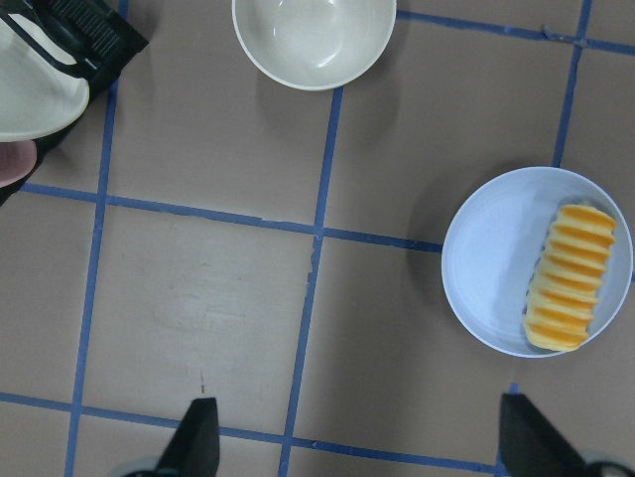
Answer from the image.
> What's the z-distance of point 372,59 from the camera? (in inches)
About 16.6 in
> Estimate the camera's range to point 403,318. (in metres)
About 0.509 m
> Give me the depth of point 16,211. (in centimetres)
About 50.2 cm
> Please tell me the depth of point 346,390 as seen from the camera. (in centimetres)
About 51.4 cm
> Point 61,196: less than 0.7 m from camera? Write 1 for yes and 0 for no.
1
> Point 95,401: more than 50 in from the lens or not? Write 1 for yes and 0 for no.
0
